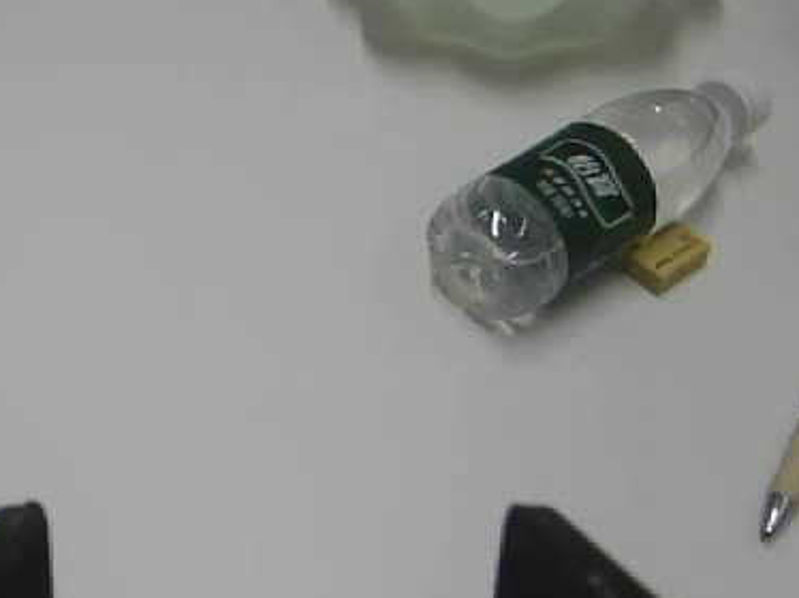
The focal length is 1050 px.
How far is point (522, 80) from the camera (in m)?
0.553
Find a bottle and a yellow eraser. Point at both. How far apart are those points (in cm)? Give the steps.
Bottle: at (627, 167), depth ≈ 42.8 cm
Yellow eraser: at (676, 250), depth ≈ 45.1 cm
Offset across the image ≈ 4.4 cm
Depth offset = 45.1 - 42.8 = 2.3 cm
Total distance = √(offset across the image² + depth offset²) = √(4.4² + 2.3²) = 5.0 cm
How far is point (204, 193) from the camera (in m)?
0.509
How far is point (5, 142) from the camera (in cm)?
54.4
